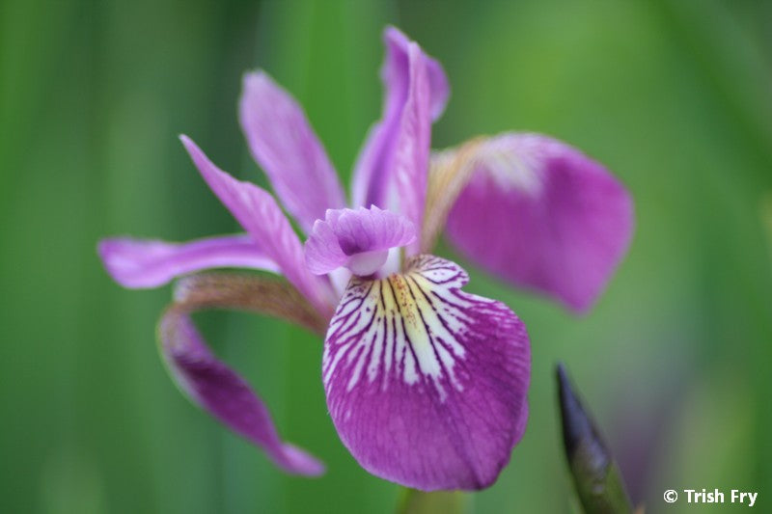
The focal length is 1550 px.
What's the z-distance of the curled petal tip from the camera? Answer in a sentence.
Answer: By my estimate, the curled petal tip is 22.3 cm from the camera.
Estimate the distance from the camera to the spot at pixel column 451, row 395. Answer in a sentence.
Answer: The spot at pixel column 451, row 395 appears at a camera distance of 21.2 cm.
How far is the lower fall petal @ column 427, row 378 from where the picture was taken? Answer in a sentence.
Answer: From where the picture was taken, the lower fall petal @ column 427, row 378 is about 21.4 cm away.
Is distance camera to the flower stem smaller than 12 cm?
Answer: No.
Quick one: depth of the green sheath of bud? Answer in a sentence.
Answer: The green sheath of bud lies at roughly 22.6 cm from the camera.
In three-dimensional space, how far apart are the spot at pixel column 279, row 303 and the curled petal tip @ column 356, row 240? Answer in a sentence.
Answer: The segment joining the spot at pixel column 279, row 303 and the curled petal tip @ column 356, row 240 has a length of 3.6 cm.
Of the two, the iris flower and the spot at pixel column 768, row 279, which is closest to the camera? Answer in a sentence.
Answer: Between the iris flower and the spot at pixel column 768, row 279, the one that comes first in depth is the iris flower.
